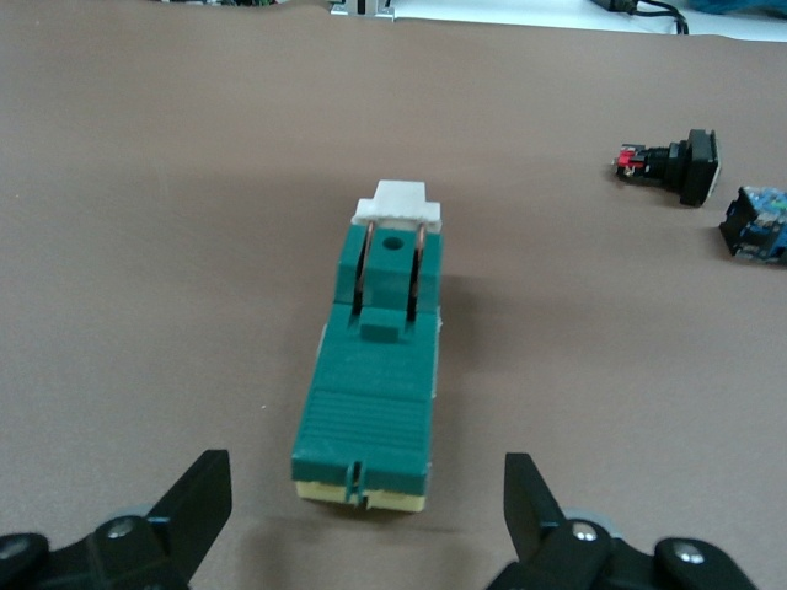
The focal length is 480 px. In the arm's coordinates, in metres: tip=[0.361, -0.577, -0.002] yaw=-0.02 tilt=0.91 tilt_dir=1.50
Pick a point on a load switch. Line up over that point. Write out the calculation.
Load switch: pixel (375, 393)
Where the gripper would land: (367, 480)
Gap right in the image: about 0.002 m
Gap up in the image: about 0.021 m
Image right, in the arm's axes = (cos(yaw), sin(yaw)) = (cos(-0.02), sin(-0.02)) = (1.000, -0.020)
Image up, in the arm's axes = (-sin(yaw), cos(yaw)) = (0.020, 1.000)
Move = gap right * image right + gap up * image up = 0.002 * (1.000, -0.020) + 0.021 * (0.020, 1.000) = (0.002, 0.021) m
Target = tip + move = (0.361, -0.577) + (0.002, 0.021) = (0.363, -0.556) m
Distance to move = sqrt(0.002^2 + 0.021^2) = 0.021 m
Already lined up (within 0.02 m)? 0.021 >= 0.02, so no
